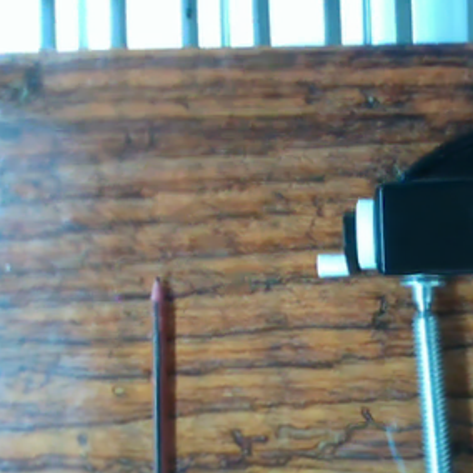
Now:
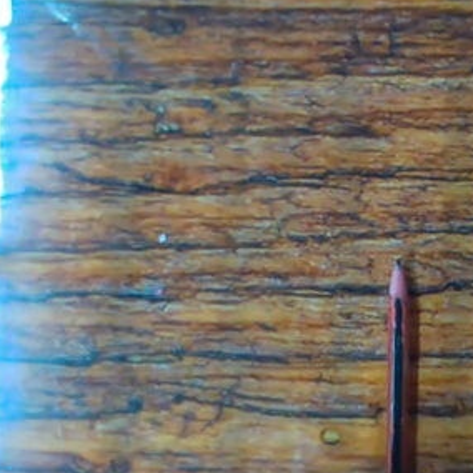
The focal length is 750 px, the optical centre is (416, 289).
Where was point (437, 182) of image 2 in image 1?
[184, 226]
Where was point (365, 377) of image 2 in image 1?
[140, 352]
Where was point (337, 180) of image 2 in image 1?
[119, 226]
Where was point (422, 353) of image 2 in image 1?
[177, 335]
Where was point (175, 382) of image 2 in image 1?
[19, 359]
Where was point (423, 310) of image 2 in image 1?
[177, 308]
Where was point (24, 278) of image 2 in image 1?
out of view
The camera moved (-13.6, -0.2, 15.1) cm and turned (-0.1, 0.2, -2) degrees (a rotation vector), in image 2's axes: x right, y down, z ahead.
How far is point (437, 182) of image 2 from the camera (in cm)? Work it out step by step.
Same point in image 1: (184, 226)
Lens distortion: small
Without the rotation = (184, 226) rotated by (0.1, -0.2, 2) degrees = (183, 216)
Disparity in x = 183 - 437 = -254 px
Pixels from centre = 183 - 416 = -233 px
Depth = (focal length · move right - pixels from centre · move ahead) / disparity = (750 · (-13.6) - (-233) · 15.1) / (-254) = (-10200 - (-3518.3)) / (-254) = -6681.7 / (-254) = 26.3 cm
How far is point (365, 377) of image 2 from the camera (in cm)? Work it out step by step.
Same point in image 1: (140, 352)
Lens distortion: small
Without the rotation = (140, 352) rotated by (0.1, -0.2, 2) degrees = (135, 341)
Disparity in x = 135 - 365 = -230 px
Pixels from centre = 135 - 416 = -281 px
Depth = (focal length · move right - pixels from centre · move ahead) / disparity = (750 · (-13.6) - (-281) · 15.1) / (-230) = (-10200 - (-4243.1)) / (-230) = -5956.9 / (-230) = 25.9 cm
